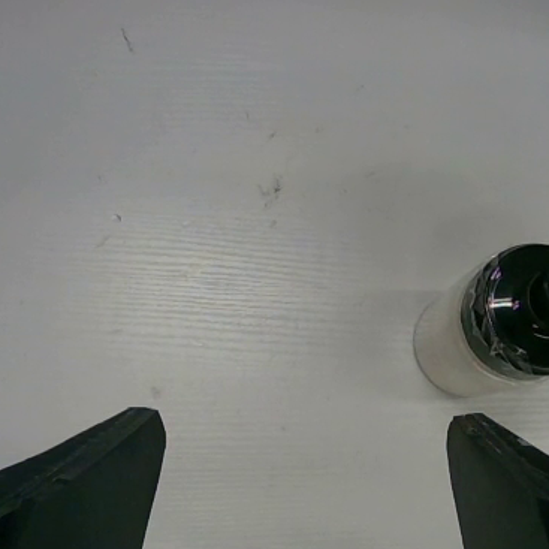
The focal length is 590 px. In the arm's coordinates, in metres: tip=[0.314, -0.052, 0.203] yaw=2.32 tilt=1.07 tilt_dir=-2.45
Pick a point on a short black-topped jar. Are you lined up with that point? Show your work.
Short black-topped jar: at (521, 320)
Spot straight below the gripper: (282, 444)
Offset right in the picture ≈ 0.090 m
Offset up in the picture ≈ 0.046 m
Picture right, in the arm's axes = (cos(yaw), sin(yaw)) = (cos(2.32), sin(2.32)) = (-0.681, 0.732)
Picture up, in the arm's axes = (-sin(yaw), cos(yaw)) = (-0.732, -0.681)
Move = offset right · picture right + offset up · picture up = 0.090 · (-0.681, 0.732) + 0.046 · (-0.732, -0.681) = (-0.095, 0.035) m
Target = tip + move = (0.314, -0.052) + (-0.095, 0.035) = (0.219, -0.017) m
Length of the move = √((-0.095)² + 0.035²) = 0.101 m
Lined up (within 0.02 m)? 0.101 ≥ 0.02, so no
